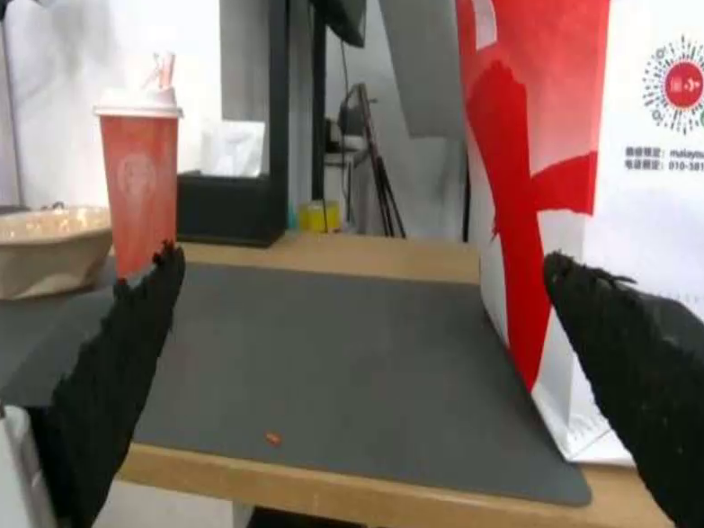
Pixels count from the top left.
The camera sees the bowl seen at (31,249) at a depth of 49.4 centimeters.
The point at (301,103) has a depth from the camera of 144.2 centimeters.
In this image, the depth of the cup seen at (140,186) is roughly 44.1 centimeters.
In this photo, of the point at (330,183) and the bag seen at (616,137), the one closer to the camera is the bag seen at (616,137).
The extra depth of the point at (58,250) over the point at (654,74) is 22.9 centimeters.
